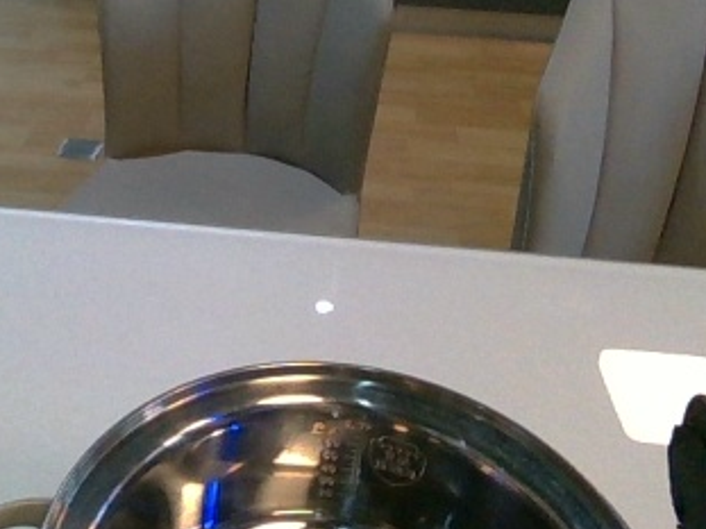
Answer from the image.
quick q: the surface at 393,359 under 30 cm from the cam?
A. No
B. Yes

A. No

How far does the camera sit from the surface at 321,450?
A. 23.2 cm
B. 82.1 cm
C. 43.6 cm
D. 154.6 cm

C. 43.6 cm

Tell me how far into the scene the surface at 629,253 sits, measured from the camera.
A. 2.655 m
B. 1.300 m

B. 1.300 m

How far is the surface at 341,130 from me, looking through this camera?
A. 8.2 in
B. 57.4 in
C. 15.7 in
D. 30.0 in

B. 57.4 in

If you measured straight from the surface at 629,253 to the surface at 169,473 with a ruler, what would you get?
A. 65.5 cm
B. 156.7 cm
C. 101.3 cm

C. 101.3 cm

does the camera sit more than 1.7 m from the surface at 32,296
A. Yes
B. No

B. No

